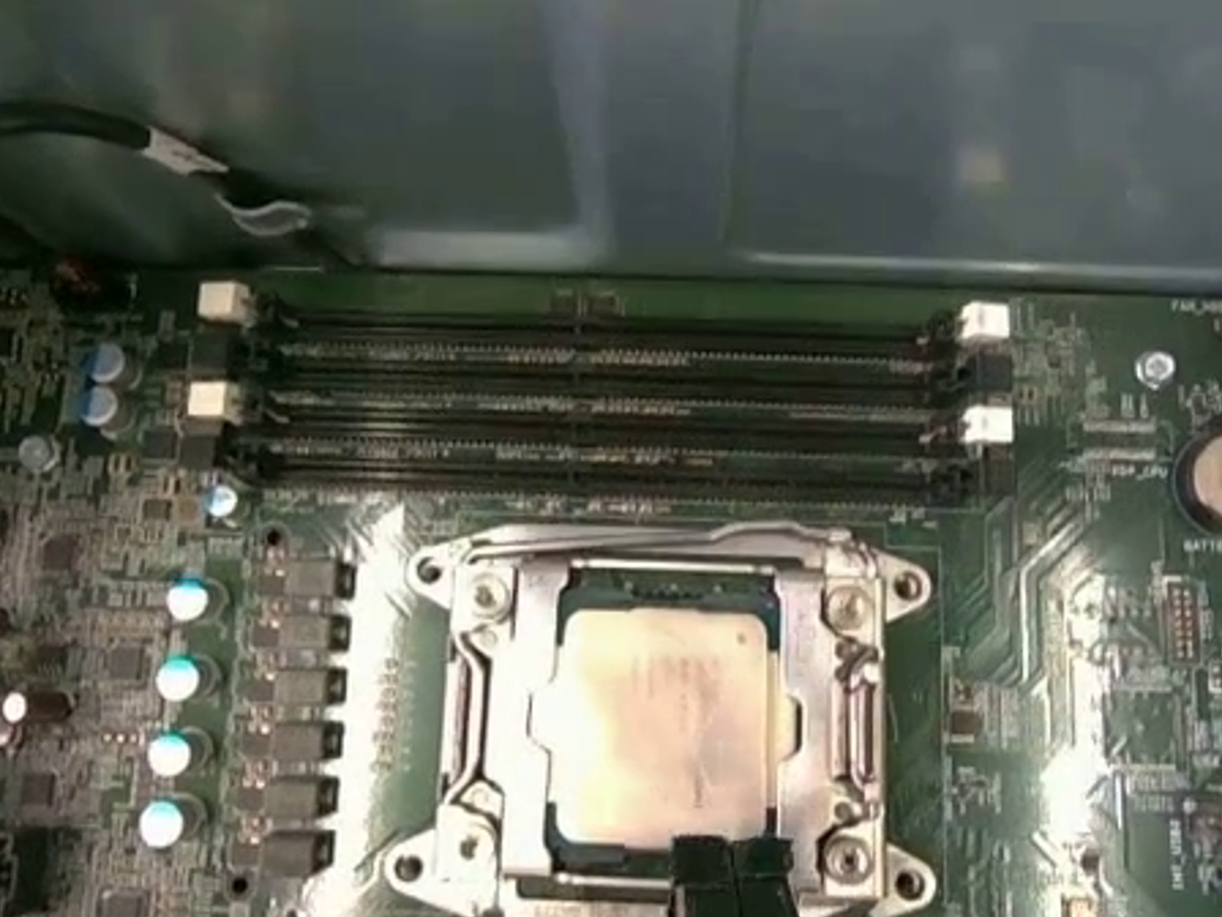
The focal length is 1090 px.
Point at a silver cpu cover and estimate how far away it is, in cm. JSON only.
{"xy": [658, 683], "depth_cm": 20.1}
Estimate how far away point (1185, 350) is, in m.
0.223
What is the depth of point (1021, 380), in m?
0.222
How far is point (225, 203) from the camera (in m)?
0.202
